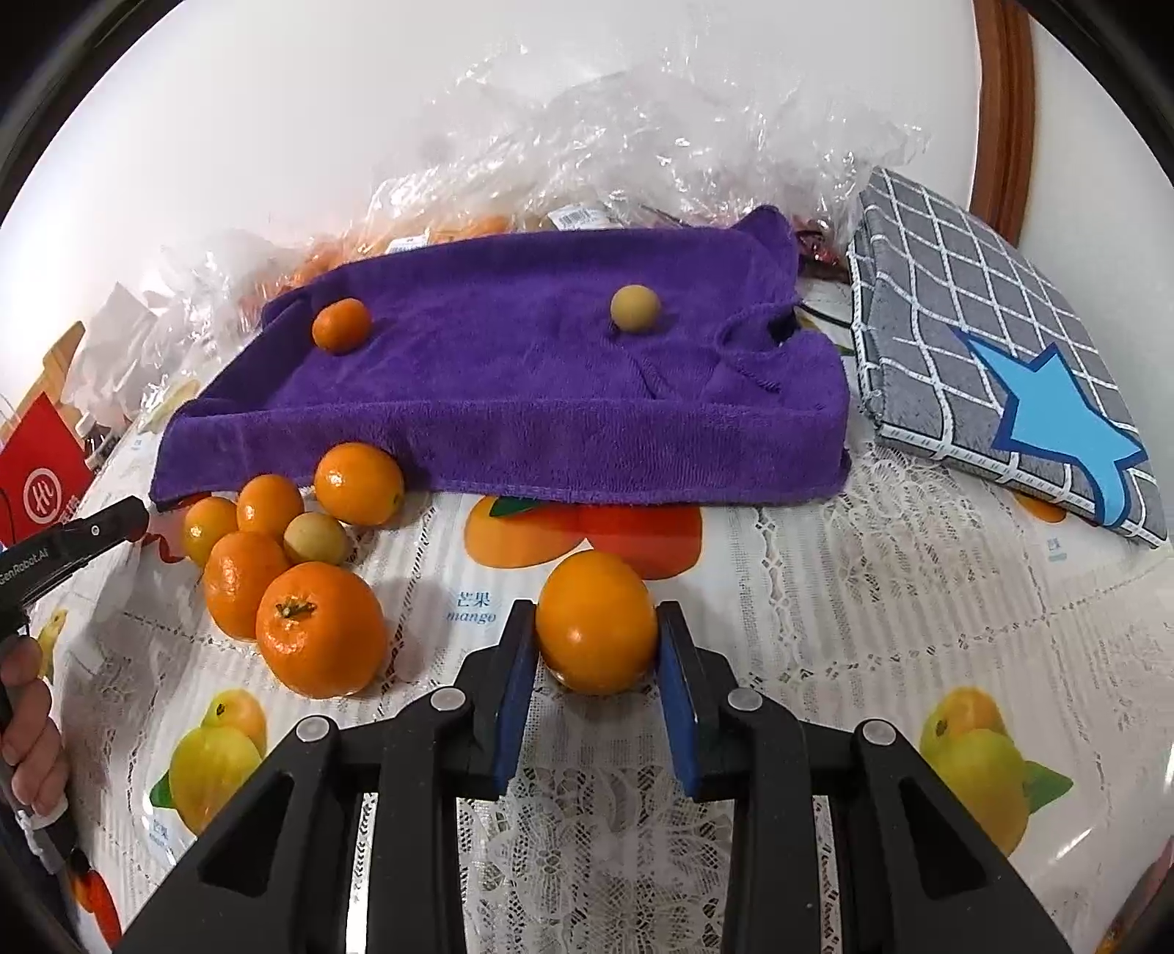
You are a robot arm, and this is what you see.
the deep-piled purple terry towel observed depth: 20.8 cm
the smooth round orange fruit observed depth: 10.4 cm
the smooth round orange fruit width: 3.0 cm
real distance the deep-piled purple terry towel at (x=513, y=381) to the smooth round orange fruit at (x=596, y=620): 13.9 cm
